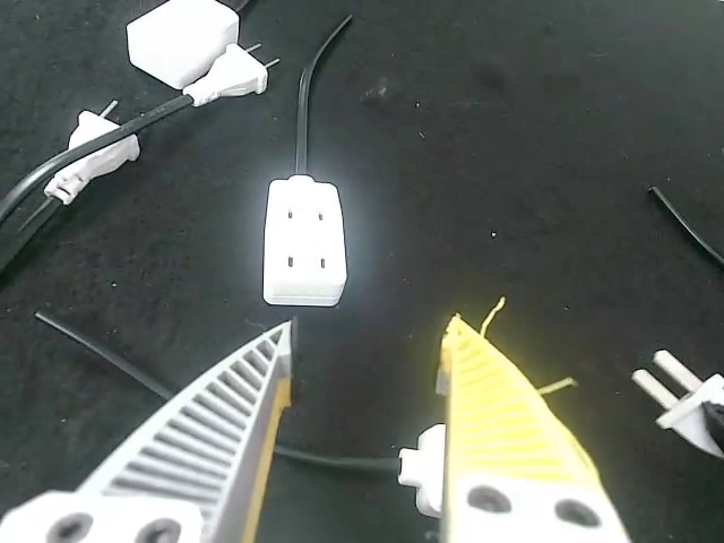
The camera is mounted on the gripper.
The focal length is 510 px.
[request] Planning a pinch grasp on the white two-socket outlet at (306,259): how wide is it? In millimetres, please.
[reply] 30 millimetres.
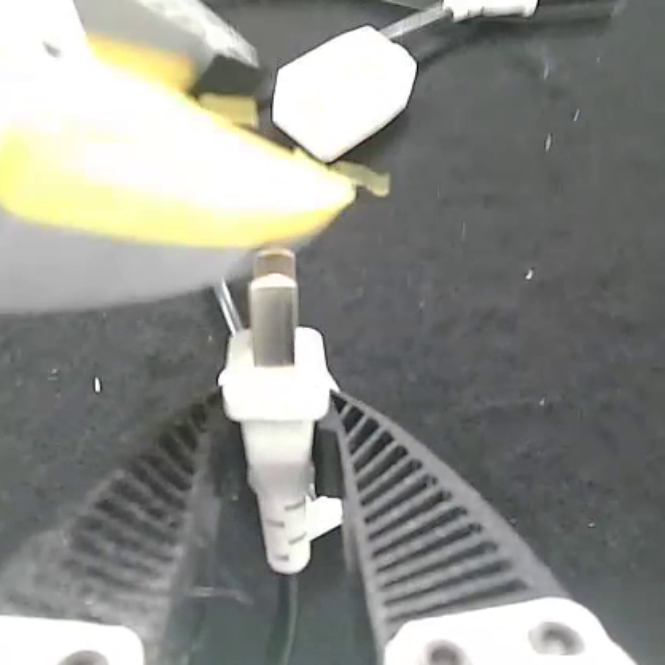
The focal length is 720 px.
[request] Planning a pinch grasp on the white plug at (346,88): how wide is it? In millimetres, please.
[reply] 37 millimetres.
